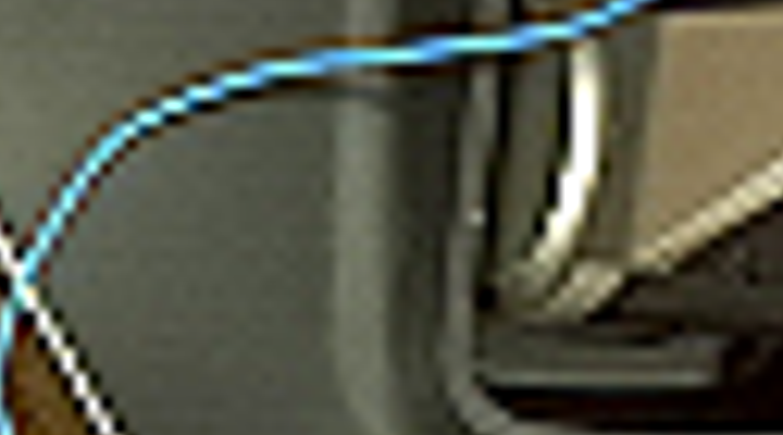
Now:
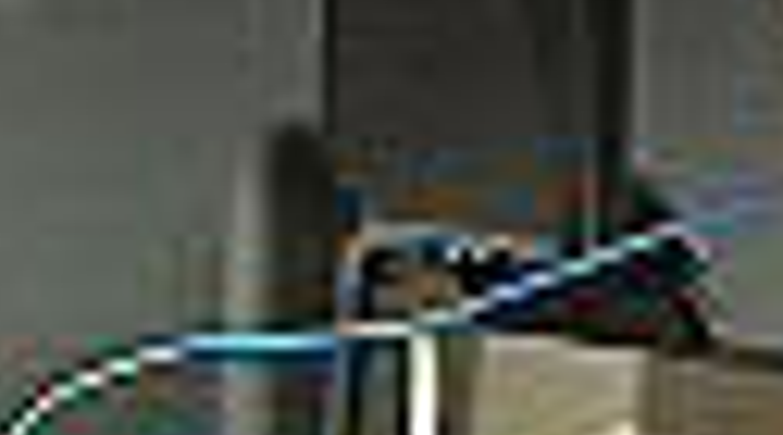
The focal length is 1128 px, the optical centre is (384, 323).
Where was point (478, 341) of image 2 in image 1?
[654, 27]
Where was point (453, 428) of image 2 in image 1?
[620, 157]
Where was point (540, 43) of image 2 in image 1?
out of view
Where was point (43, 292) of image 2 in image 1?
out of view
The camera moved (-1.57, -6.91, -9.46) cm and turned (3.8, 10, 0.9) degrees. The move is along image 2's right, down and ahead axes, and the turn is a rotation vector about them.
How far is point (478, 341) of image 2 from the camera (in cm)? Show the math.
Same point in image 1: (654, 27)
Lens distortion: small
Without the rotation = (654, 27) rotated by (-3.8, -10, -0.9) degrees = (446, 110)
Parallax in y = 110 − 341 = -231 px
Pixels from centre = 110 − 323 = -213 px
Depth = (focal length × move down − pixels from centre × move ahead) ÷ parallax = (1128 × (-6.91) − (-213) × (-9.46)) ÷ (-231) = (-7794.48 − 2014.98) ÷ (-231) = -9809.46 ÷ (-231) = 42.5 cm
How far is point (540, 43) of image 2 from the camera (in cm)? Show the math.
Same point in image 1: out of view, so can't triangulate
Depth ≈ 62.6 cm
